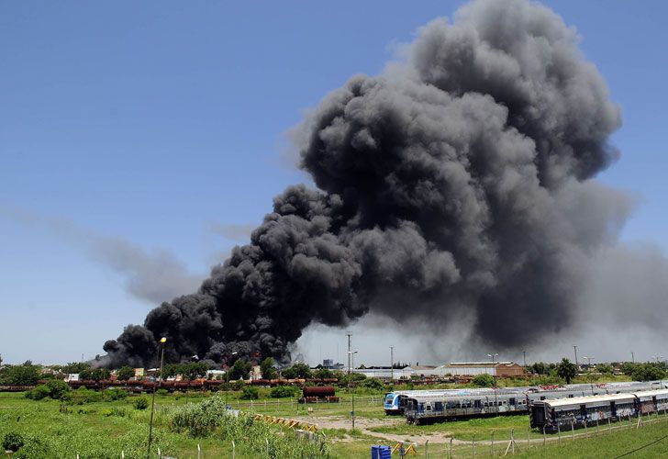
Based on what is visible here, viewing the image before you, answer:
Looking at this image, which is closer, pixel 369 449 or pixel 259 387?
pixel 369 449

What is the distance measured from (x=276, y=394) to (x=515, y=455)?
4895 cm

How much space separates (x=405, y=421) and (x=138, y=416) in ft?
75.1

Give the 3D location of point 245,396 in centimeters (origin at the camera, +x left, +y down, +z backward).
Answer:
(1132, 2130, -6788)

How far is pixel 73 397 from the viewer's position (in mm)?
61312

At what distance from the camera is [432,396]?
160 ft

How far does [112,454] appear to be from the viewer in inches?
984

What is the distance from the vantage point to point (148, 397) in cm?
6238

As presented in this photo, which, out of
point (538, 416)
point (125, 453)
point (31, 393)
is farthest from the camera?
point (31, 393)

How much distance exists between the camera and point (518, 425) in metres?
44.8

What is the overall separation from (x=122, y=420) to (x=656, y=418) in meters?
45.4

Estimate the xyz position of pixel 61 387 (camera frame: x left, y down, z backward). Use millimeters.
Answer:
(33508, 19494, -65375)

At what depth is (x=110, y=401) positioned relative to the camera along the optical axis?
61094 mm

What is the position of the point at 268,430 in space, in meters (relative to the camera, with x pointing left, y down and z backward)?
(3.98, 12.16, -32.19)

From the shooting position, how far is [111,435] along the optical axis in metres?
34.2

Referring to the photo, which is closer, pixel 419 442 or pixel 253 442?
pixel 253 442

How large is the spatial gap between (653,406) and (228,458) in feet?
146

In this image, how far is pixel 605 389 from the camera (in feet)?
189

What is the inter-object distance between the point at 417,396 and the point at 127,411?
2605 cm

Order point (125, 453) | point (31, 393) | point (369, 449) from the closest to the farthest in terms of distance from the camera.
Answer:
1. point (125, 453)
2. point (369, 449)
3. point (31, 393)

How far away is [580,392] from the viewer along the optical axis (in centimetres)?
5466

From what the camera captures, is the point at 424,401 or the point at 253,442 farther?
the point at 424,401

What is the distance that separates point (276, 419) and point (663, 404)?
130ft
